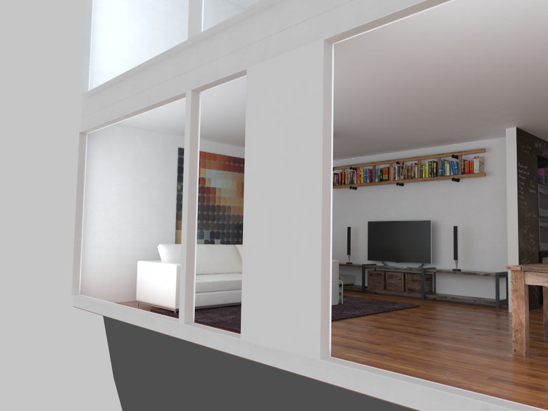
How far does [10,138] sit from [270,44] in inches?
202

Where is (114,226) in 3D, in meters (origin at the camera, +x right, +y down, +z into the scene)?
(-2.24, 0.29, 6.64)

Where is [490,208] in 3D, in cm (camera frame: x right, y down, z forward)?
(328, 4, 720)

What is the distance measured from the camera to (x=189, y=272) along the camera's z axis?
4.20 m

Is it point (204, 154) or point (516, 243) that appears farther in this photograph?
point (204, 154)

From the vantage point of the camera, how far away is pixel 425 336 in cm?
465

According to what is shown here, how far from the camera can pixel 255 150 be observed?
3594 mm

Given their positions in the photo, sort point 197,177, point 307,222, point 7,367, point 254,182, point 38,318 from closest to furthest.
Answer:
1. point 307,222
2. point 254,182
3. point 197,177
4. point 7,367
5. point 38,318

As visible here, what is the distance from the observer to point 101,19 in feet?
21.7

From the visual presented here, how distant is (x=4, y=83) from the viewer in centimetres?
688

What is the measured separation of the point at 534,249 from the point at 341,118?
3407mm

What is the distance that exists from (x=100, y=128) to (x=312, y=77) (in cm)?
363

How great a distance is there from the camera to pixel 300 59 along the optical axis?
3306mm

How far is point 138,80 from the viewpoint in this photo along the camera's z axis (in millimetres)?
5260

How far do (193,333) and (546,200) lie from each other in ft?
19.0

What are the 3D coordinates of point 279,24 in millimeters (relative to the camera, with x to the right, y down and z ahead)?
(39, -1383, 3634)

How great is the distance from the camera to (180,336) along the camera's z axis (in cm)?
434

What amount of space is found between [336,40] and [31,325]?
6.05 metres

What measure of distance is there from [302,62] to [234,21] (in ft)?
3.37

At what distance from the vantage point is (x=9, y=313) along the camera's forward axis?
6634 millimetres

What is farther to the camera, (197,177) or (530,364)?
(197,177)

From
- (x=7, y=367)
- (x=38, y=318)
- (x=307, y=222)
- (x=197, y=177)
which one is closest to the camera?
(x=307, y=222)

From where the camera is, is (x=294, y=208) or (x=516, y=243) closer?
(x=294, y=208)
